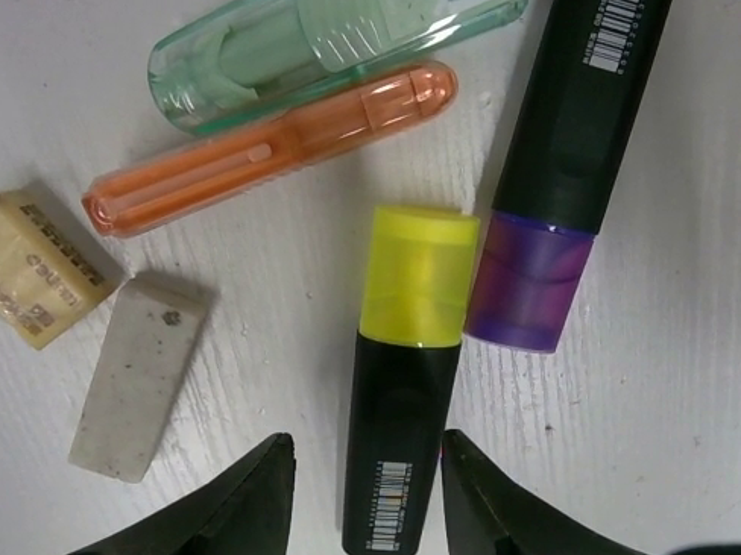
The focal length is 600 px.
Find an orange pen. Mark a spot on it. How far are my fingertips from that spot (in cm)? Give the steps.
Where the fingertips would meet: pixel (367, 444), depth ~ 14.9 cm
Orange pen: pixel (137, 199), depth ~ 12.6 cm
Ahead = object depth - fingertip depth = 12.6 - 14.9 = -2.3 cm
Right of the fingertips ~ -4.8 cm
Down from the fingertips ~ -5.4 cm
Straight-line distance = sqrt(ahead**2 + right**2 + down**2) = sqrt((-2.3)**2 + (-4.8)**2 + (-5.4)**2) = 7.6 cm
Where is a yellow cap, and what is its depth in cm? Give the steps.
Location: (424, 247)
Opposite edges: (367, 270), (469, 284)
Size in pixels = sqrt((469 - 367)**2 + (284 - 270)**2) = 103 px
Real size ~ 2.5 cm
Distance from the camera = focal length * real size / size in pixels = 600 * 2.5 / 103 = 14.6 cm
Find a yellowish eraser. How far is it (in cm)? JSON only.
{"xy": [9, 252], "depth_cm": 13.7}
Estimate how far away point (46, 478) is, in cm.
17.6
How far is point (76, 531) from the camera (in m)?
0.184
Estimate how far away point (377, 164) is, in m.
0.147
